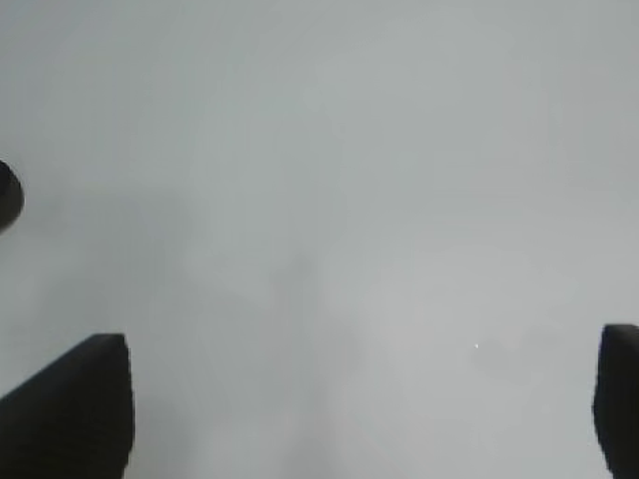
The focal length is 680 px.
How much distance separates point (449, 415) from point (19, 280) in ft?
0.903

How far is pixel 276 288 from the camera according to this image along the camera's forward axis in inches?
16.42

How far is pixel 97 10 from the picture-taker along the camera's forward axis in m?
0.588

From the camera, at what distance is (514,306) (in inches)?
15.48

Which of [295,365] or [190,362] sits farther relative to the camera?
[295,365]

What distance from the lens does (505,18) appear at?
1.742ft

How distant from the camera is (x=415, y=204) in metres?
0.441

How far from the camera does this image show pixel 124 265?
43.8cm

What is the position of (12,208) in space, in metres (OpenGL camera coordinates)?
(-0.204, 0.022, -0.467)

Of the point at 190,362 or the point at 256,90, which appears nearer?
the point at 190,362

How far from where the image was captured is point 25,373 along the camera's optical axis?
40.5 centimetres

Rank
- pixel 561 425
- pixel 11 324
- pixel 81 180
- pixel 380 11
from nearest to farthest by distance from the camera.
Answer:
pixel 561 425 → pixel 11 324 → pixel 81 180 → pixel 380 11

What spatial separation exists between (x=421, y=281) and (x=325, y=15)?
262 millimetres

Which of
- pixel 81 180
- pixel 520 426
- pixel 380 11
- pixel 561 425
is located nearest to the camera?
pixel 561 425

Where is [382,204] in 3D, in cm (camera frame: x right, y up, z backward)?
(4.1, 2.3, -44.3)

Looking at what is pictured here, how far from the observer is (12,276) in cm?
44.3

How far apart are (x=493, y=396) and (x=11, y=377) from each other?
0.269m

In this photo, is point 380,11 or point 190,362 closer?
point 190,362

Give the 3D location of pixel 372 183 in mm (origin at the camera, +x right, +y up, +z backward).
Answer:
(35, 37, -453)

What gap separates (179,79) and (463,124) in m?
0.221

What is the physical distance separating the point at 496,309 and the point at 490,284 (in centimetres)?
1.6

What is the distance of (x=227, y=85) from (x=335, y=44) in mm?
92

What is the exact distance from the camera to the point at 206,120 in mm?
502
